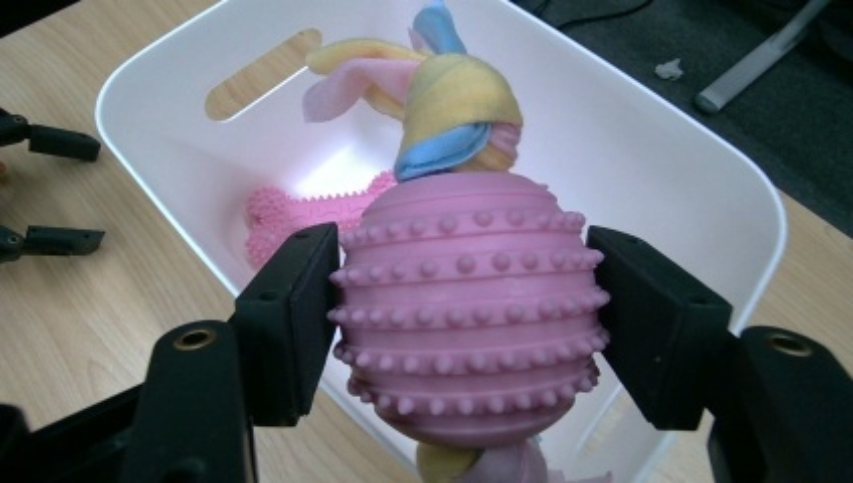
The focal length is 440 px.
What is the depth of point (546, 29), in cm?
20.9
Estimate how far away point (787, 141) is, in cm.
121.1
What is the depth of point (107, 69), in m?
0.385
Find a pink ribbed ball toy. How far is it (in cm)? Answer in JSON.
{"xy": [471, 298], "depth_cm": 7.2}
